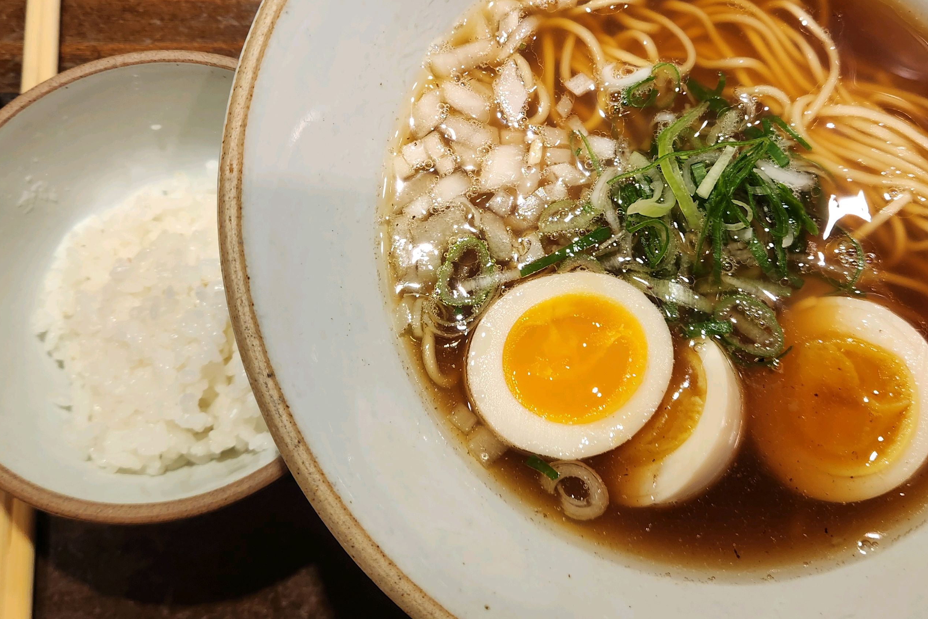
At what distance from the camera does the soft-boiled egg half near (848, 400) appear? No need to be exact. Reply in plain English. Somewhere near 17 cm.
